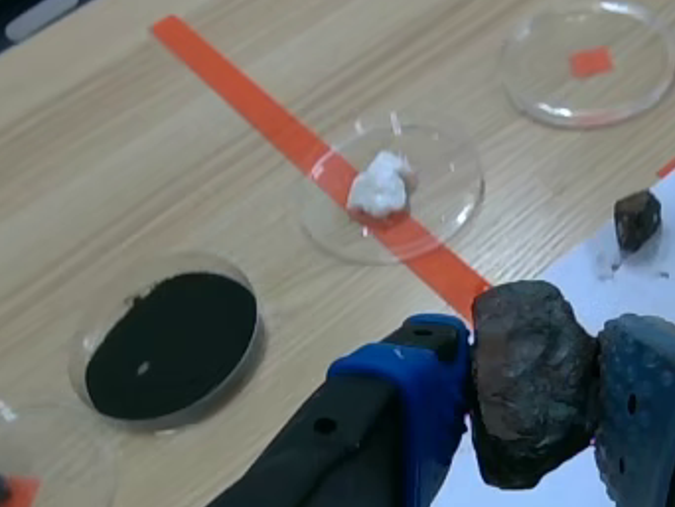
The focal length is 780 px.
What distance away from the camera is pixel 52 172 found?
46.9 centimetres

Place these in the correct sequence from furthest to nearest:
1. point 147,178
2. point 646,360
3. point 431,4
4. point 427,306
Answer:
point 431,4
point 147,178
point 427,306
point 646,360

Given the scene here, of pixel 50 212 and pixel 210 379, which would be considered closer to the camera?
pixel 210 379

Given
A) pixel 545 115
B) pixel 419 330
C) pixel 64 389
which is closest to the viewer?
pixel 419 330

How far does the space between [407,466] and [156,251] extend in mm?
308

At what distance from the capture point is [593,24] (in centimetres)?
43.1

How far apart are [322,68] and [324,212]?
0.113m

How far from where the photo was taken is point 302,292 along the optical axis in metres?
0.366

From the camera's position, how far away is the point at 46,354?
1.259 feet

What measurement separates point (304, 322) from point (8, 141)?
0.248 meters

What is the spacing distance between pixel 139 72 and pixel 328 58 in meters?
0.121

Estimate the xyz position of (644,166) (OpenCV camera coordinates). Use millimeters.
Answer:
(146, -42, 360)

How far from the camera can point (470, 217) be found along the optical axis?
367 millimetres

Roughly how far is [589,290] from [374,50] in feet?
0.697

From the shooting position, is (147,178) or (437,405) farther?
(147,178)

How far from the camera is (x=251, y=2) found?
527 mm

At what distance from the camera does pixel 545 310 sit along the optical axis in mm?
136

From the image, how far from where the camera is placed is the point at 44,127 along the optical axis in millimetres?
498

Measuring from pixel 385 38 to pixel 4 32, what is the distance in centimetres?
85.9

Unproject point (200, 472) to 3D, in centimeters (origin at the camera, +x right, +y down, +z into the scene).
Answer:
(-5.6, 9.0, 32.0)

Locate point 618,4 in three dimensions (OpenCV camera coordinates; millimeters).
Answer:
(159, -140, 437)

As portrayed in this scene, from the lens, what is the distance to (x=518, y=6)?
45.9 cm

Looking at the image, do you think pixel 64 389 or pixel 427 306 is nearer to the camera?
pixel 427 306
